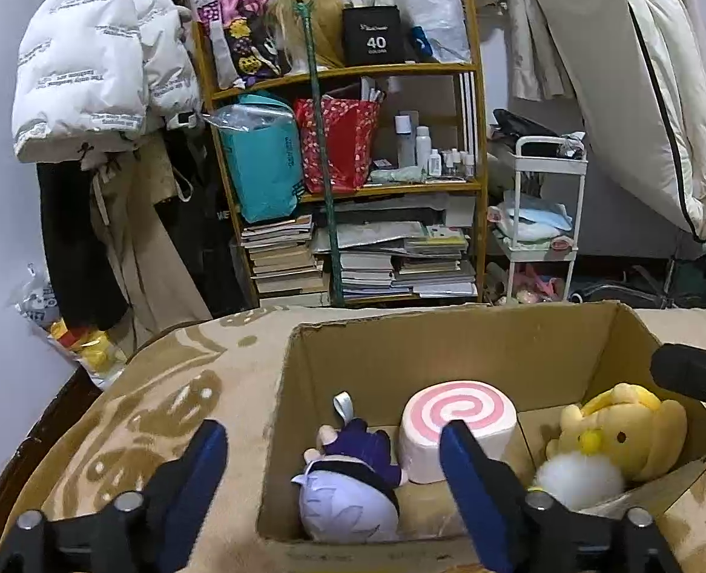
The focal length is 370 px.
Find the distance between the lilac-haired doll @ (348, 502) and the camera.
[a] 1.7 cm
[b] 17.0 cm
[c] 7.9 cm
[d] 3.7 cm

b

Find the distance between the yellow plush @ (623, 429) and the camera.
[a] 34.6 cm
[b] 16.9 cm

b

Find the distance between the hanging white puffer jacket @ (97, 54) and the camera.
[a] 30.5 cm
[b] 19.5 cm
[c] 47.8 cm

c

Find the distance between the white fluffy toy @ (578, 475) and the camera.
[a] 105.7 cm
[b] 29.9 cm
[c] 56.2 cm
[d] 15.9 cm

d

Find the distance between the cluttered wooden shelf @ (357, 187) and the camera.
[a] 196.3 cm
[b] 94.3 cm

b

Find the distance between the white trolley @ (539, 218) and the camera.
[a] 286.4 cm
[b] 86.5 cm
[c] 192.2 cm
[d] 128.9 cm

b

